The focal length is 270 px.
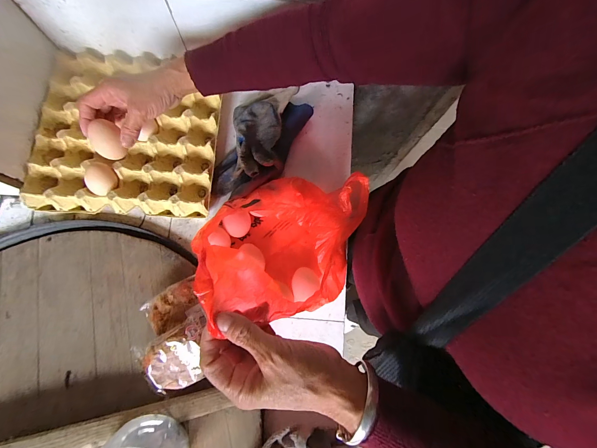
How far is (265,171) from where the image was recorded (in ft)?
1.44

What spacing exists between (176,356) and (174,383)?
3.8 centimetres

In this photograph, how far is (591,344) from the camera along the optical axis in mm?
140

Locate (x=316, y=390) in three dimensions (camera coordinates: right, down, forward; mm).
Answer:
(13, 121, 197)

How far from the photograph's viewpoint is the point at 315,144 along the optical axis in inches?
19.28

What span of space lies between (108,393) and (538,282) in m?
0.52

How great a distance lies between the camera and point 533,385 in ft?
0.54

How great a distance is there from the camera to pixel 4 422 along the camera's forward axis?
0.38m

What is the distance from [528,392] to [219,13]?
548 mm

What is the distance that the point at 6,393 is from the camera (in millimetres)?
389

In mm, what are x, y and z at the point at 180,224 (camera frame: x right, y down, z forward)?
(-198, 1, 457)

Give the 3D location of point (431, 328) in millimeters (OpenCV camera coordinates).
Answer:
(115, 91, 235)

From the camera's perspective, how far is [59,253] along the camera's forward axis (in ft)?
1.43

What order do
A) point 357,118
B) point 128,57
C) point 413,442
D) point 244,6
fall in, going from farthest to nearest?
point 357,118
point 128,57
point 244,6
point 413,442

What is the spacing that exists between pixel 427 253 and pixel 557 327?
0.09m

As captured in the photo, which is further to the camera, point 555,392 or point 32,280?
point 32,280

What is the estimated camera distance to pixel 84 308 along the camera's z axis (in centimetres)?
41.6

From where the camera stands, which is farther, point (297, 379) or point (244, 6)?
point (244, 6)

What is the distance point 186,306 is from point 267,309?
19.7 cm

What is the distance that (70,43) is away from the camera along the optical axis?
471 mm

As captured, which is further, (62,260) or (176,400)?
(62,260)

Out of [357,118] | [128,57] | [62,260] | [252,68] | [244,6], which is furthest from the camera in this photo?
[357,118]

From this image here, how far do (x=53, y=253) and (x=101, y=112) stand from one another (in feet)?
0.81
